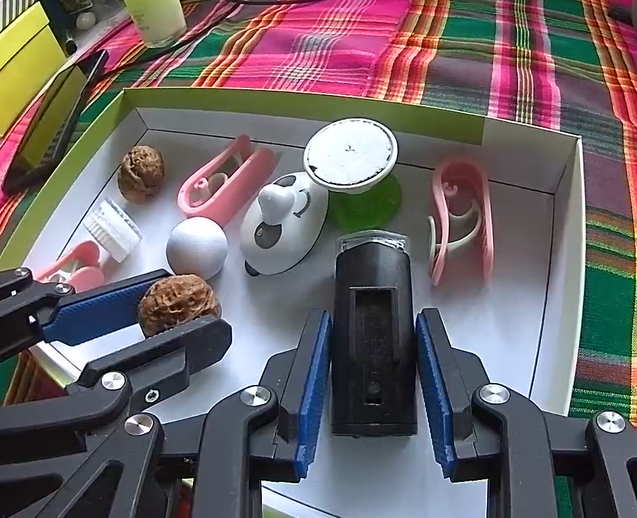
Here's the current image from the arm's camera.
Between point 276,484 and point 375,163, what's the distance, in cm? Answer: 11.4 centimeters.
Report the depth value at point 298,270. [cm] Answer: 15.3 centimeters.
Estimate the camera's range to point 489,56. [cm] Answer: 19.6 centimeters.
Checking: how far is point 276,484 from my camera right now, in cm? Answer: 11.5 centimeters.
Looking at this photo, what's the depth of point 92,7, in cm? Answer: 41.8 centimeters.
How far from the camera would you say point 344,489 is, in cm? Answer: 11.0 centimeters.
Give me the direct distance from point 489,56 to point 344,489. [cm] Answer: 23.5 centimeters.
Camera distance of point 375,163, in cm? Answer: 12.9 centimeters.
